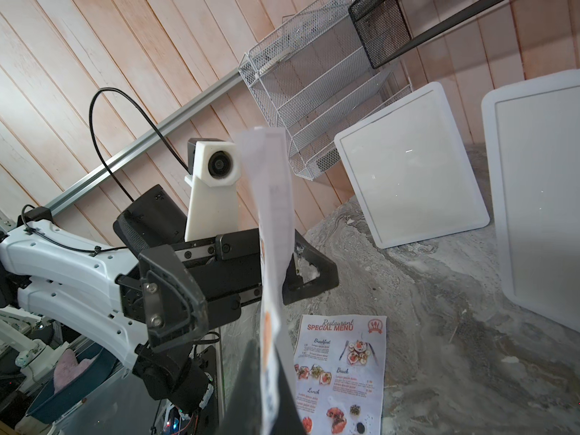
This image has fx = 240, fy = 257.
### How far would I have to move to get from point (135, 165) to point (360, 28) in a straight line, in centimetres? Leave out the unit.
59.9

### What's the camera depth reading for point (135, 165), in centimetres? Leave out the unit.
57.4

### Checking: how far is point (226, 193) from my camera right now, in centimetres? Leave out the unit.
19.3

### Between point (2, 175) and point (70, 56), how far is it, in centimetres? Leave out the unit.
30.1

### Is point (70, 56) less than 30 centimetres away from where the picture was taken?
Nope.

### Is point (228, 263) farther from the camera than point (2, 175), or is it the other way around?
point (2, 175)

### How far is point (360, 28) from where the picture was taken, in centimetres? Leave out the unit.
53.1

